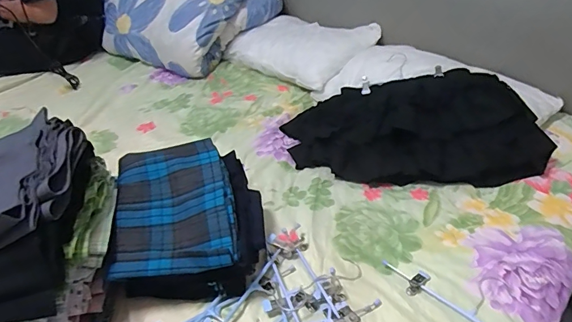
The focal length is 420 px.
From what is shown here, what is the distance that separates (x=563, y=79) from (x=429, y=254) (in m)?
0.641

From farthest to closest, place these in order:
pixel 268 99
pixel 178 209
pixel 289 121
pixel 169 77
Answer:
pixel 169 77, pixel 268 99, pixel 289 121, pixel 178 209

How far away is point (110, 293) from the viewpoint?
2.107 feet

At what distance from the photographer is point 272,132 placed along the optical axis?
1.052m

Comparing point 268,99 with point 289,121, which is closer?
point 289,121

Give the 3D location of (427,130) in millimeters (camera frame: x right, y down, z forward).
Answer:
(299, -65, 880)

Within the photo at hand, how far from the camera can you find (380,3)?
1188 millimetres

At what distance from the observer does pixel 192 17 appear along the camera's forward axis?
122.7cm

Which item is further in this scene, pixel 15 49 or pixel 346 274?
pixel 15 49

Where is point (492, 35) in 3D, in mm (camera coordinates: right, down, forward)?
(537, -325, 1082)

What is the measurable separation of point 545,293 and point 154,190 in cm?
65.7

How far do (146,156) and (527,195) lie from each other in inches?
29.28

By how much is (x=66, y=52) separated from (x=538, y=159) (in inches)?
54.27

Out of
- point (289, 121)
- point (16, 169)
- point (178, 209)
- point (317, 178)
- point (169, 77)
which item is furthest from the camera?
point (169, 77)

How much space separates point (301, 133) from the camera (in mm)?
1026

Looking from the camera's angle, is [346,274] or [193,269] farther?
[346,274]

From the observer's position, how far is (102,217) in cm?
63.7

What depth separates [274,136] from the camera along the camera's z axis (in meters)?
1.043

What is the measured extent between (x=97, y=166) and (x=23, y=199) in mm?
191

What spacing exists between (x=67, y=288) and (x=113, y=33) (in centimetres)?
106.3

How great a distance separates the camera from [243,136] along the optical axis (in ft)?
3.441

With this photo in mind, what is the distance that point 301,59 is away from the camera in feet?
3.868

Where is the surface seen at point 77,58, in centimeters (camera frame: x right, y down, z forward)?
(-70.5, -34.6, 140.9)
